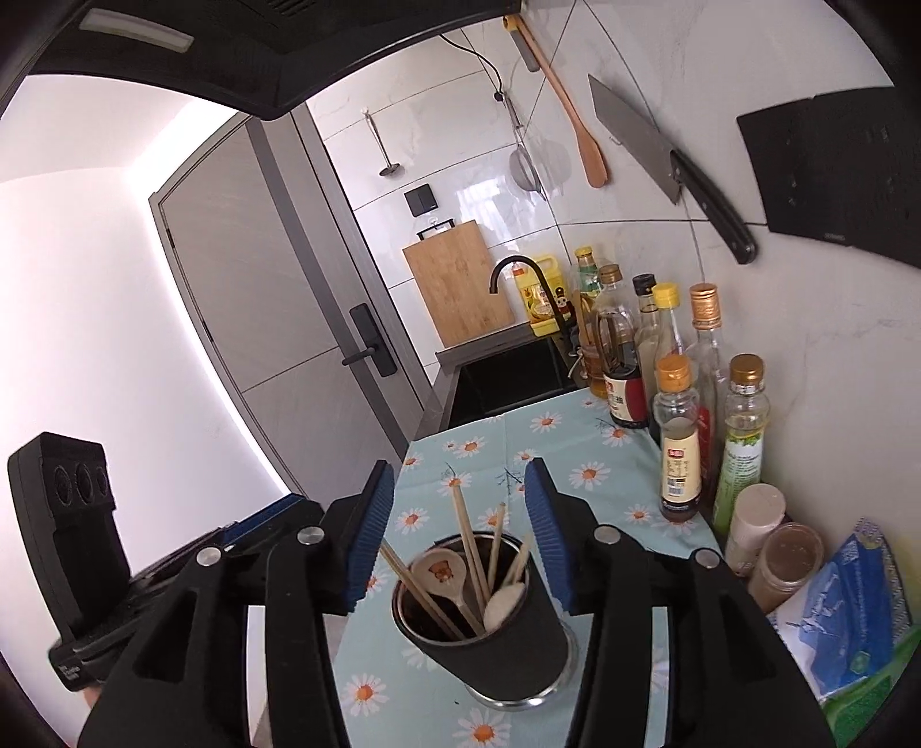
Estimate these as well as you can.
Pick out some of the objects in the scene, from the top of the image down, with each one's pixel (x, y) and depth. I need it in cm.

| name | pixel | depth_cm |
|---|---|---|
| kitchen knife | [670, 168] | 25.5 |
| wooden spoon | [595, 168] | 45.9 |
| wooden cutting board | [451, 269] | 109.1 |
| glass sauce bottle | [666, 296] | 32.8 |
| yellow plastic bottle | [541, 320] | 107.9 |
| glass sauce bottle | [647, 333] | 41.5 |
| glass sauce bottle | [707, 353] | 27.6 |
| glass sauce bottle | [676, 405] | 28.9 |
| glass sauce bottle | [747, 406] | 22.4 |
| wooden spoon | [442, 572] | 25.5 |
| wooden chopstick | [514, 574] | 21.3 |
| wooden chopstick | [478, 575] | 24.5 |
| wooden chopstick | [423, 598] | 23.3 |
| wooden spoon | [503, 602] | 19.1 |
| black utensil holder | [516, 664] | 19.0 |

